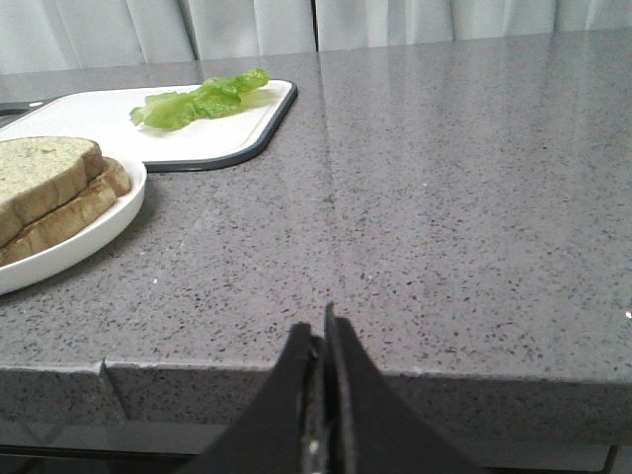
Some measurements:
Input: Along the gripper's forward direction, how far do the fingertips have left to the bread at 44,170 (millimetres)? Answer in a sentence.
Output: Ignoring sideways offset, the bread at 44,170 is ahead of the fingertips along the approach axis by 203mm.
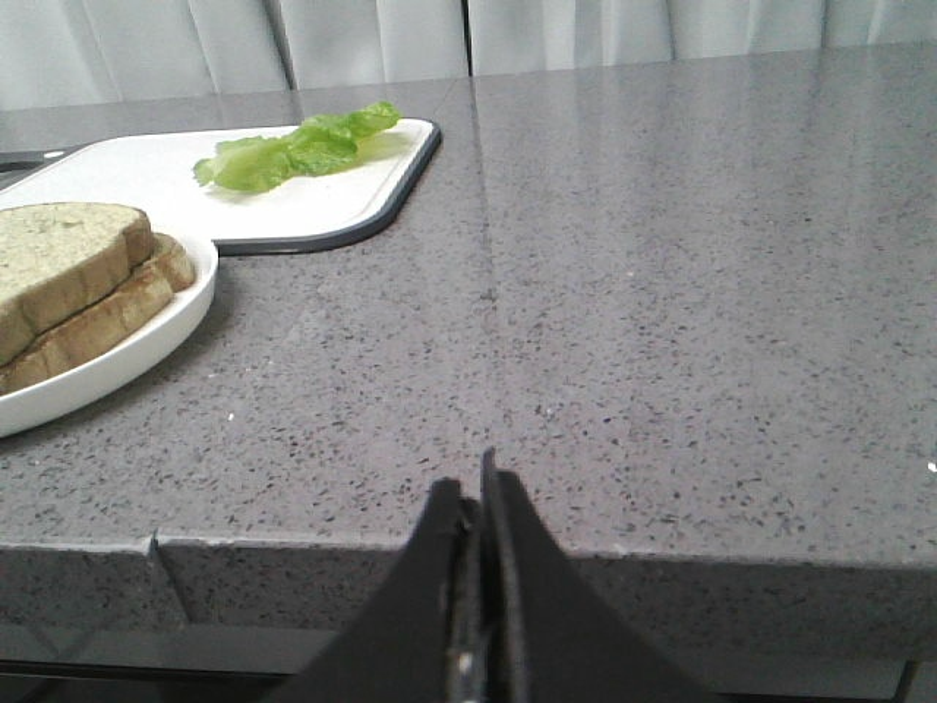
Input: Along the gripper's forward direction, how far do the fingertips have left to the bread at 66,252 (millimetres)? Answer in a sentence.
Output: Ignoring sideways offset, the bread at 66,252 is ahead of the fingertips along the approach axis by 203mm.
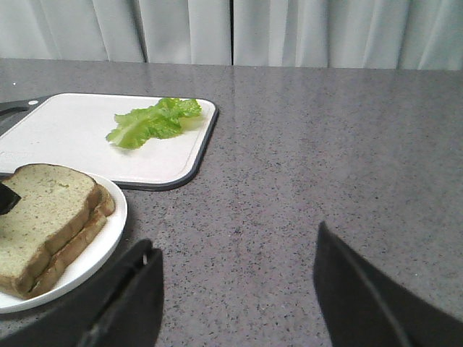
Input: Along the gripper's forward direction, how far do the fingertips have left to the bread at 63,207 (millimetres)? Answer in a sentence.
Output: Ignoring sideways offset, the bread at 63,207 is ahead of the fingertips along the approach axis by 199mm.
